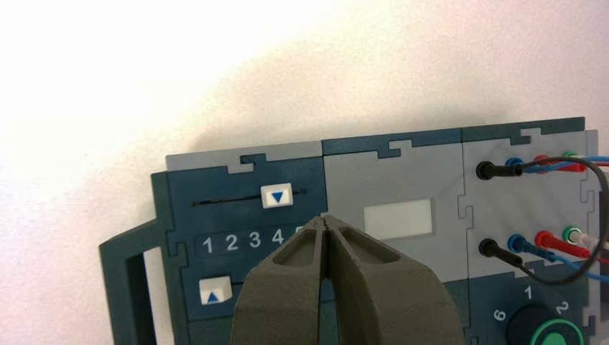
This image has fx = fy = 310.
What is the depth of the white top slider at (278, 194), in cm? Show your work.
Physical size ≈ 1.9 cm
Opposite edges: (261, 197), (291, 193)
Size in the image = √((291 − 261)² + (197 − 193)²) = 30 px
Distance = focal length × physical size ÷ size in the image = 310 × 1.9 ÷ 30 = 19.6 cm
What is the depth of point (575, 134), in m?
0.226
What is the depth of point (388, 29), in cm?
28.9
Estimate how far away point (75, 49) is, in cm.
25.8
